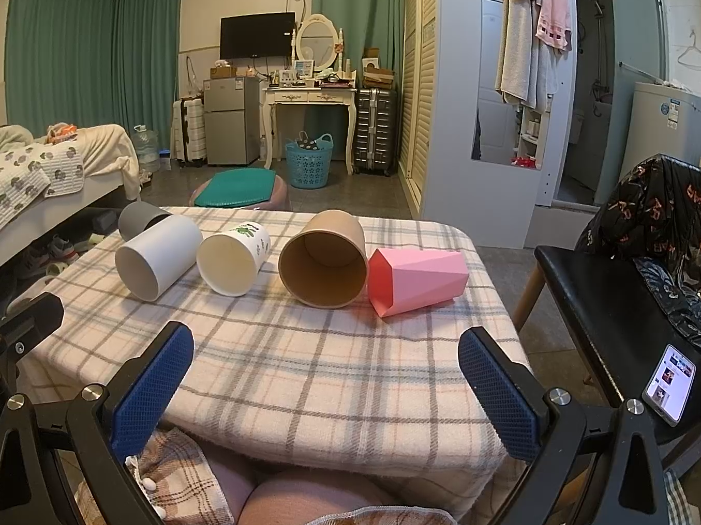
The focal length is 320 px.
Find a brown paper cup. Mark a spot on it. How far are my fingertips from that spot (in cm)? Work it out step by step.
Where the fingertips would meet: at (329, 321), depth: about 12.9 cm
Brown paper cup: at (323, 265), depth: about 36.8 cm
Forward = object depth - fingertip depth = 36.8 - 12.9 = 23.9 cm
Right of the fingertips: about -0.6 cm
Down from the fingertips: about 0.0 cm
Distance = sqrt(forward^2 + right^2 + down^2) = sqrt(23.9^2 + (-0.6)^2 + 0.0^2) = 23.9 cm
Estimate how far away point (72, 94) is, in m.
2.259
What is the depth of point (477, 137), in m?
1.299
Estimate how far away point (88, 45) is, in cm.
224.8
